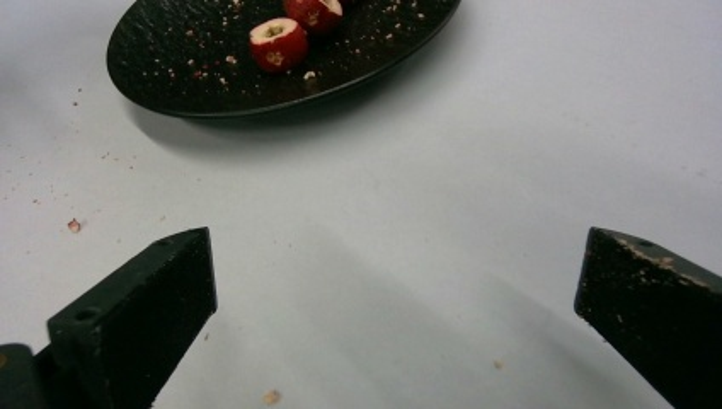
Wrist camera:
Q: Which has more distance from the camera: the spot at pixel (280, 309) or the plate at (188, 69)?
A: the plate at (188, 69)
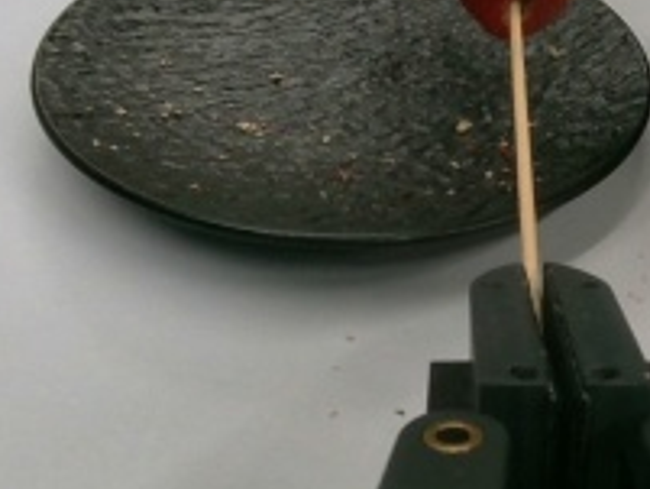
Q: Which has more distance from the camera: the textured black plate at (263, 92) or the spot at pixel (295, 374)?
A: the textured black plate at (263, 92)
